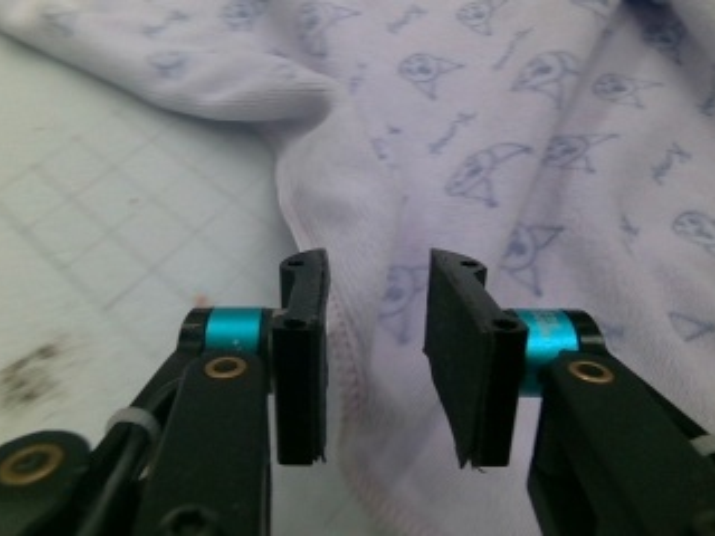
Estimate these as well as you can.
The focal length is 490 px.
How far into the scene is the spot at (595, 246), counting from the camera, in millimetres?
169 millimetres
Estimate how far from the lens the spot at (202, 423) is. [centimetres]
6.0 centimetres
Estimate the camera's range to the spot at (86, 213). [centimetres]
16.9 centimetres
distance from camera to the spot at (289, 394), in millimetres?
77 millimetres
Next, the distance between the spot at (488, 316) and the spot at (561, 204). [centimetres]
11.6 centimetres
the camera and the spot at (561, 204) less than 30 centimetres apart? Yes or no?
Yes
